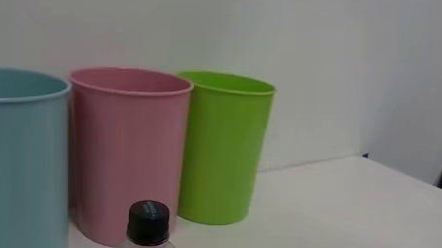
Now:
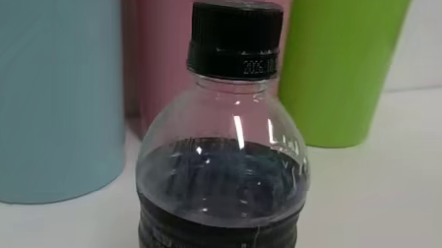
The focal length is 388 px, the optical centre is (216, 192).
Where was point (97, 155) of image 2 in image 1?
out of view
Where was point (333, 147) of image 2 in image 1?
[223, 223]
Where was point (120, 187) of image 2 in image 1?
out of view
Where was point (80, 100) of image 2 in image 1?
[40, 214]
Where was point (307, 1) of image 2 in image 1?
[197, 130]
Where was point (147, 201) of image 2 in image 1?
out of view
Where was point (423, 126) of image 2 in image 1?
[289, 201]
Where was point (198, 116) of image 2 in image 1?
out of view
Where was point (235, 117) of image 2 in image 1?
out of view
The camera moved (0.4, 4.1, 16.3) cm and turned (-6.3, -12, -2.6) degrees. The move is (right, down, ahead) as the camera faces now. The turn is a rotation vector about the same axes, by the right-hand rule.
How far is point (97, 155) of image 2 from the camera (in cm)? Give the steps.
Match in image 1: out of view, so can't triangulate
Depth by eye ≈ 34.1 cm
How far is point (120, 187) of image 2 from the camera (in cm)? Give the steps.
Match in image 1: out of view, so can't triangulate
Depth by eye ≈ 36.5 cm
